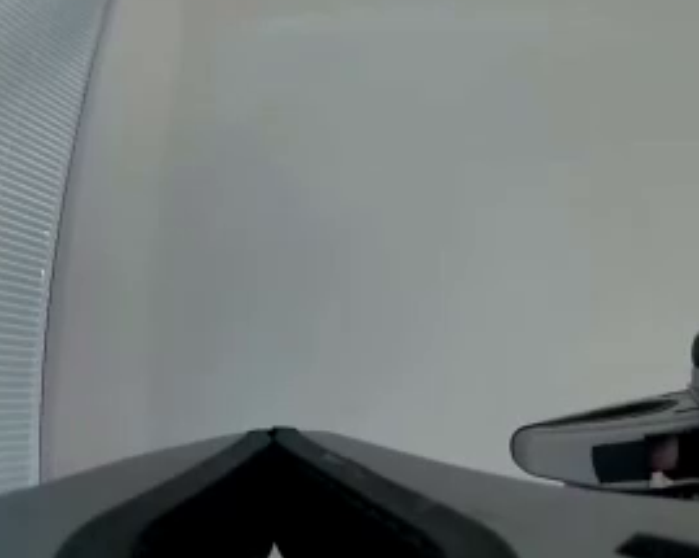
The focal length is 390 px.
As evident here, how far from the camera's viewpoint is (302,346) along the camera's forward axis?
33.30 inches

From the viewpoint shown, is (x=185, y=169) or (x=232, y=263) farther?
(x=185, y=169)

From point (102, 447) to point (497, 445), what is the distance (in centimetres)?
85.3

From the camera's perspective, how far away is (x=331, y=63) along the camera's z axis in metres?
0.97

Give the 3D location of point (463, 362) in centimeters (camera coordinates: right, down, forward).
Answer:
(22.3, 16.1, 76.9)

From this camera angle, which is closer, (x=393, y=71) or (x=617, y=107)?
(x=617, y=107)

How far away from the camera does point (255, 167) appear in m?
0.96

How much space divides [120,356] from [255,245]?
44.7 centimetres

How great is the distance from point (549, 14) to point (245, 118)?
0.85 m

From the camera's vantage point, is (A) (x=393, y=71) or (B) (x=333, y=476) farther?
(A) (x=393, y=71)

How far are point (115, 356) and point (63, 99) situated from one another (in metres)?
0.68

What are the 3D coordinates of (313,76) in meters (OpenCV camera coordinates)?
(-0.082, -0.544, 0.973)

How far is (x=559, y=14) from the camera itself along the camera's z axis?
83.8 centimetres

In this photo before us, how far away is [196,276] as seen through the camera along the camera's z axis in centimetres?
94.7

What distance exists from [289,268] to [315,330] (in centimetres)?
15.6

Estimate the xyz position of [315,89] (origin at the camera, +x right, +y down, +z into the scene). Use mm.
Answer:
(-75, -500, 965)

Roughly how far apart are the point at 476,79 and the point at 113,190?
951mm

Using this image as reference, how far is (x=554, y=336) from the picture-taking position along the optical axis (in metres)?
0.74

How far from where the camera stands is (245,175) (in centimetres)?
96.9

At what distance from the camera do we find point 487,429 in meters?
0.73

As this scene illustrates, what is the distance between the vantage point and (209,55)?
1.10 meters
